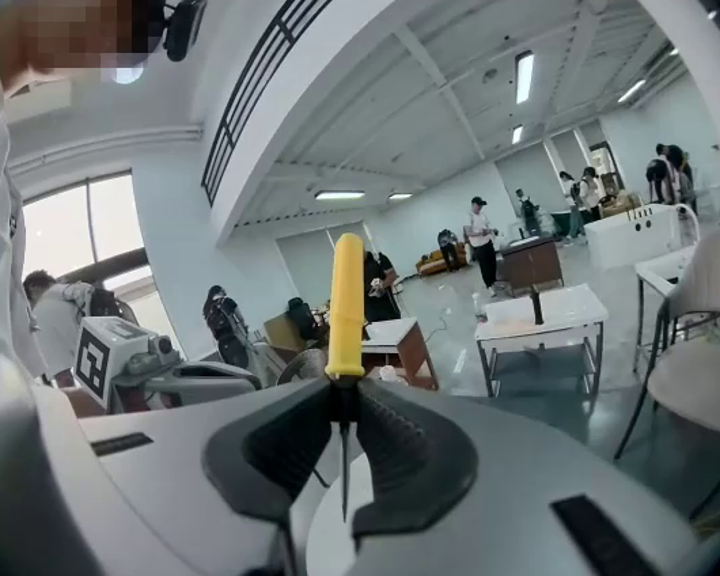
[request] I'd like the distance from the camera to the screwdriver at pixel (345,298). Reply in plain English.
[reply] The range from the camera to the screwdriver at pixel (345,298) is 0.11 metres.
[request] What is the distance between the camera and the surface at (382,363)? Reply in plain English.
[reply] The distance between the lens and the surface at (382,363) is 1.84 metres.
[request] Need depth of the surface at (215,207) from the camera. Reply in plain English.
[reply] By my estimate, the surface at (215,207) is 2.59 metres from the camera.
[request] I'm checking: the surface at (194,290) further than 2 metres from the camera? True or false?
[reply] True.
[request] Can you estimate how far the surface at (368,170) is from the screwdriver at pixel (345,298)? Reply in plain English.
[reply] The vector from the screwdriver at pixel (345,298) to the surface at (368,170) has a length of 3.94 metres.
